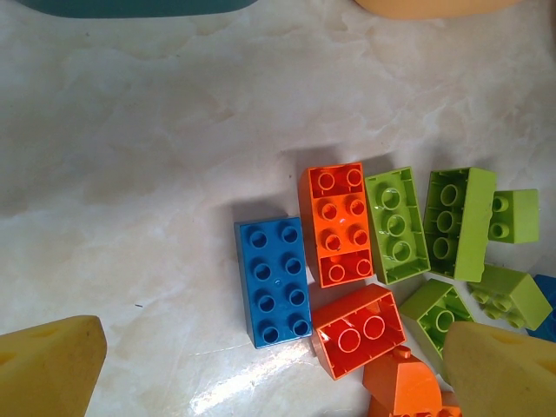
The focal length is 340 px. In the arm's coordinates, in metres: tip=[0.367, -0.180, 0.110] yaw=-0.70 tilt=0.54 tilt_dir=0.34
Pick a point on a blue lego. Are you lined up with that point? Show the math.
Blue lego: pixel (271, 254)
Going straight down, the gripper lands at: (223, 276)
Gap right in the picture ≈ 0.020 m
Gap up in the picture ≈ 0.013 m
Picture right, in the arm's axes = (cos(yaw), sin(yaw)) = (cos(-0.70), sin(-0.70)) = (0.765, -0.644)
Picture up, in the arm's axes = (-sin(yaw), cos(yaw)) = (0.644, 0.765)
Move = gap right · picture right + gap up · picture up = 0.020 · (0.765, -0.644) + 0.013 · (0.644, 0.765) = (0.024, -0.003) m
Goal = tip + move = (0.367, -0.180) + (0.024, -0.003) = (0.391, -0.183) m
Distance to move = √(0.024² + (-0.003)²) = 0.024 m
Lined up (within 0.02 m)? 0.024 ≥ 0.02, so no
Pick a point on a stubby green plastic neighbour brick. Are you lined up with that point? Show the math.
Stubby green plastic neighbour brick: pixel (398, 238)
Going straight down, the gripper lands at: (223, 276)
Gap right in the picture ≈ 0.102 m
Gap up in the picture ≈ 0.018 m
Picture right, in the arm's axes = (cos(yaw), sin(yaw)) = (cos(-0.70), sin(-0.70)) = (0.765, -0.644)
Picture up, in the arm's axes = (-sin(yaw), cos(yaw)) = (0.644, 0.765)
Move = gap right · picture right + gap up · picture up = 0.102 · (0.765, -0.644) + 0.018 · (0.644, 0.765) = (0.090, -0.052) m
Goal = tip + move = (0.367, -0.180) + (0.090, -0.052) = (0.457, -0.232) m
Distance to move = √(0.090² + (-0.052)²) = 0.104 m
Lined up (within 0.02 m)? 0.104 ≥ 0.02, so no
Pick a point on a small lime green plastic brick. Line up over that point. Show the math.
Small lime green plastic brick: pixel (508, 294)
Going straight down, the gripper lands at: (223, 276)
Gap right in the picture ≈ 0.163 m
Gap up in the picture ≈ -0.014 m
Picture right, in the arm's axes = (cos(yaw), sin(yaw)) = (cos(-0.70), sin(-0.70)) = (0.765, -0.644)
Picture up, in the arm's axes = (-sin(yaw), cos(yaw)) = (0.644, 0.765)
Move = gap right · picture right + gap up · picture up = 0.163 · (0.765, -0.644) + (-0.014) · (0.644, 0.765) = (0.116, -0.116) m
Goal = tip + move = (0.367, -0.180) + (0.116, -0.116) = (0.483, -0.296) m
Distance to move = √(0.116² + (-0.116)²) = 0.164 m
Lined up to begin with (within 0.02 m)? 0.164 ≥ 0.02, so no
